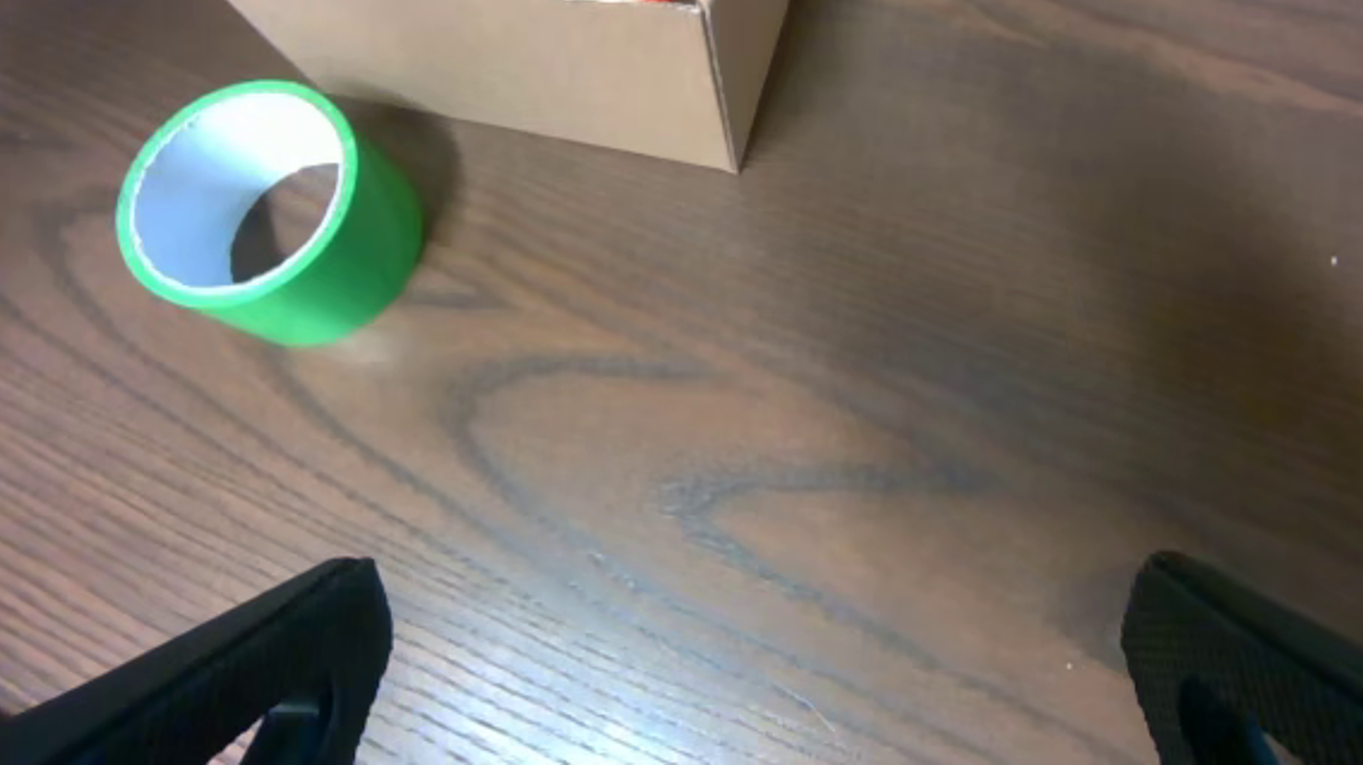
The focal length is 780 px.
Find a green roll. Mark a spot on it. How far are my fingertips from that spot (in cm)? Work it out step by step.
Where the fingertips would meet: pixel (749, 615), depth ≈ 9.5 cm
Green roll: pixel (265, 130), depth ≈ 30.2 cm
Forward = object depth - fingertip depth = 30.2 - 9.5 = 20.7 cm
Right of the fingertips ≈ -19.0 cm
Down from the fingertips ≈ -11.3 cm
Total distance = √(forward² + right² + down²) = √(20.7² + (-19.0)² + (-11.3)²) = 30.3 cm
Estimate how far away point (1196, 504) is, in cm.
26.3
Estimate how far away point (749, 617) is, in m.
0.263
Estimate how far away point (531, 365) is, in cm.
29.6
